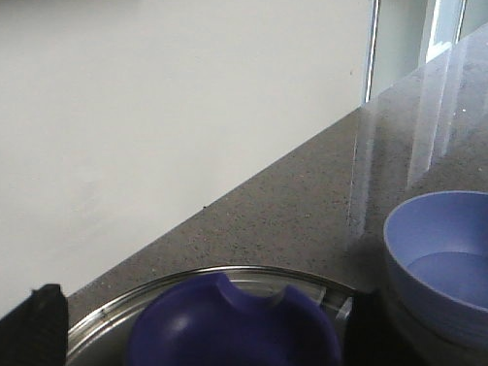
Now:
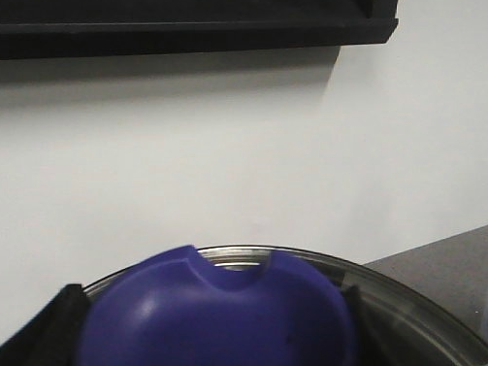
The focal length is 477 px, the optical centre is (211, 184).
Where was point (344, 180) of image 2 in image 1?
[191, 103]
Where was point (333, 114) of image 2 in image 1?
[159, 18]
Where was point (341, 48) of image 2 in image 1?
out of view
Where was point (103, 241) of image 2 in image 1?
out of view
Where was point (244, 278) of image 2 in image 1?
on the gripper
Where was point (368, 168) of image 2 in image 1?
[216, 83]
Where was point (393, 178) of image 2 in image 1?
[246, 88]
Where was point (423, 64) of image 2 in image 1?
out of view
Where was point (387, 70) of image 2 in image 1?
out of view
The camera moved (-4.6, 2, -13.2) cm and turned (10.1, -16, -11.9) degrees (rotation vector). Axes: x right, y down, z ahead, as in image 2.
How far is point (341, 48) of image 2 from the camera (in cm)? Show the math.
Same point in image 1: out of view, so can't triangulate
Depth ≈ 53.2 cm
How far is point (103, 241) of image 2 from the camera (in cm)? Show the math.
Same point in image 1: out of view, so can't triangulate
Depth ≈ 46.4 cm
